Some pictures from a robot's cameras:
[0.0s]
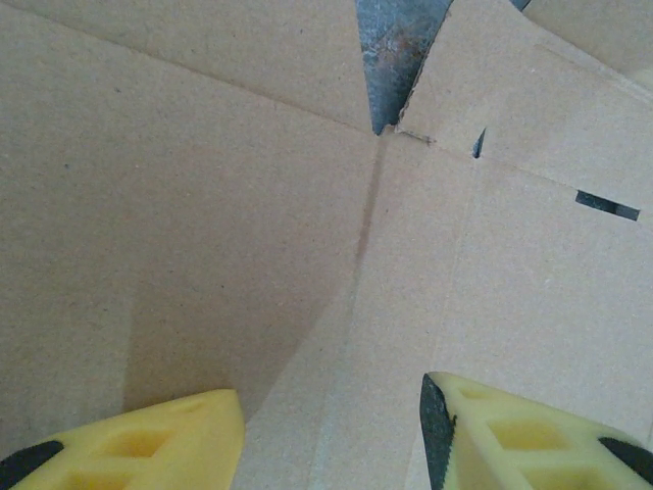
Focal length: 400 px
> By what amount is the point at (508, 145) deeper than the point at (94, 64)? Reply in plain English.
The distance from the camera to the point at (508, 145) exceeds that to the point at (94, 64) by 60mm.
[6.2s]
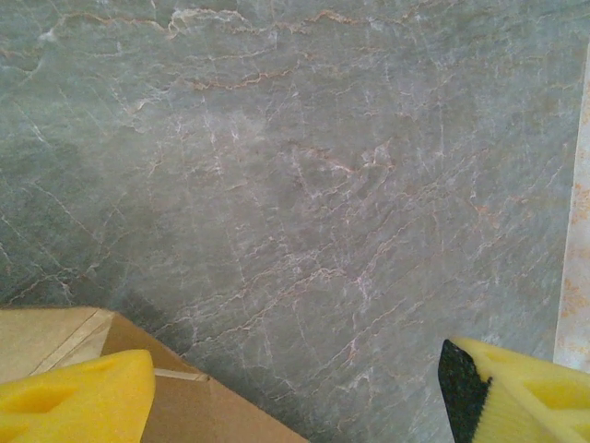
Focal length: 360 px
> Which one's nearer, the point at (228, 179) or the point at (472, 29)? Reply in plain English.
Between the point at (472, 29) and the point at (228, 179), the nearer to the camera turns out to be the point at (228, 179).
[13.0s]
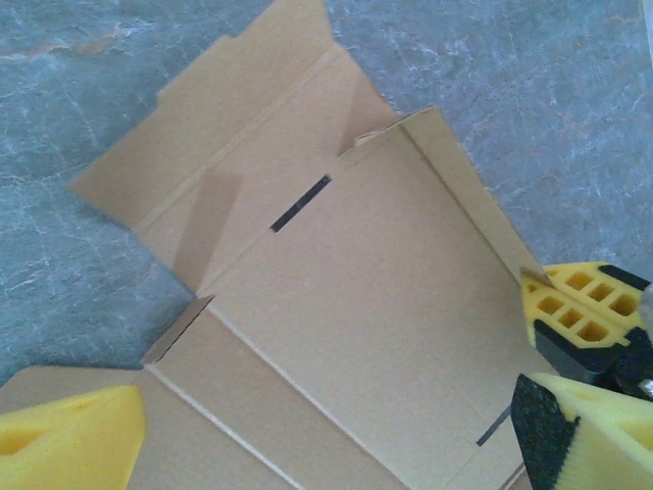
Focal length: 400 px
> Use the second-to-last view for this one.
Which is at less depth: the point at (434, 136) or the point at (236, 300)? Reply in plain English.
Comparing the point at (434, 136) and the point at (236, 300), the smaller distance from the camera belongs to the point at (236, 300).
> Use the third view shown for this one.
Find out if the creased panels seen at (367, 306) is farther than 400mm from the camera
no
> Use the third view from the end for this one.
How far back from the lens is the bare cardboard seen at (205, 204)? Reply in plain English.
Looking through the camera, the bare cardboard seen at (205, 204) is about 86mm away.
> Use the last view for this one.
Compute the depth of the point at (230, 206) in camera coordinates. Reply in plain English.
The point at (230, 206) sits 204mm from the camera.
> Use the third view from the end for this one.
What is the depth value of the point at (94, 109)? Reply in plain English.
The z-distance from the camera to the point at (94, 109) is 73mm.
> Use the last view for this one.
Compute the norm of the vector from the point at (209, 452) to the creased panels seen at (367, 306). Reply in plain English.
In the real scene, the point at (209, 452) and the creased panels seen at (367, 306) are separated by 111mm, point to point.
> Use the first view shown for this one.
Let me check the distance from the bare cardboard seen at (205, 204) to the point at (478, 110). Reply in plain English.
The vector from the bare cardboard seen at (205, 204) to the point at (478, 110) has a length of 87mm.
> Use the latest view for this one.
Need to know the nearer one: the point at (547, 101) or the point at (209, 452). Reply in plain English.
Looking at the point at (547, 101) and the point at (209, 452), the camera sits closer to the point at (209, 452).
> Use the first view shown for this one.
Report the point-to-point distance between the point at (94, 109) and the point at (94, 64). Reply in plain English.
The straight-line distance between the point at (94, 109) and the point at (94, 64) is 8mm.
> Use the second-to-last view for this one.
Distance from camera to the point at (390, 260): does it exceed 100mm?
yes
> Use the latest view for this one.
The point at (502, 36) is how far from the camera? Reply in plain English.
The z-distance from the camera to the point at (502, 36) is 341mm.
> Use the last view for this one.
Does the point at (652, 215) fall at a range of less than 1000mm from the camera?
yes
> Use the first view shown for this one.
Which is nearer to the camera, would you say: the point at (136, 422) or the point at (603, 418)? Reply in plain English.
For the point at (136, 422) versus the point at (603, 418), closer to the camera is the point at (136, 422).
